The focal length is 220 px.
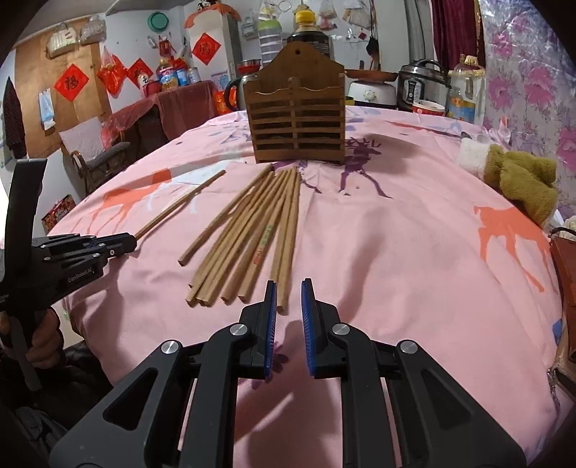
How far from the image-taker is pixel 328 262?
0.17 metres

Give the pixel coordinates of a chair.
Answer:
(97,158)

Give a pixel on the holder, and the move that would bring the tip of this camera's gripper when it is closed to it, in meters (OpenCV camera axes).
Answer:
(296, 119), offset (0.011, -0.196, 0.160)

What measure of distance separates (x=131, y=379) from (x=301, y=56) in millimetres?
397

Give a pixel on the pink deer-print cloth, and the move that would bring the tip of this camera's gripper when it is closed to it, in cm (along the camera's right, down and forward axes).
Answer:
(396, 252), offset (8.8, -1.9, 3.9)

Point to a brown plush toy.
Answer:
(521, 179)

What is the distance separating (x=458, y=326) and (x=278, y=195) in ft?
0.73

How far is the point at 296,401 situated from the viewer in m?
0.09

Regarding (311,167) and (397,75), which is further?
(397,75)

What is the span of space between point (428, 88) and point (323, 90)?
0.78m

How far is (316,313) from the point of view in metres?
0.08

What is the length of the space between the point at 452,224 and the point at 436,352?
0.456 ft

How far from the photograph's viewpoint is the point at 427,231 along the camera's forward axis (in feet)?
0.59

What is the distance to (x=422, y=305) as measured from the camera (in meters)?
0.13

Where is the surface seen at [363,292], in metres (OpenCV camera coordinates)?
(0.053, 0.043, 0.146)

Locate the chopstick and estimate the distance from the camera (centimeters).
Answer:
(178, 203), 27.3 centimeters

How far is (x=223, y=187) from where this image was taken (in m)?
0.29

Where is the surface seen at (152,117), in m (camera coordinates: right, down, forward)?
(-1.169, -0.972, 1.460)

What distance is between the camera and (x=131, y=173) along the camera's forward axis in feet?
1.40

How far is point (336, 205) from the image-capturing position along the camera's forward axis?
23.0 centimetres

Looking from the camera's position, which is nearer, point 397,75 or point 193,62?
point 397,75

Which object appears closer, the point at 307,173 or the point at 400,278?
the point at 400,278
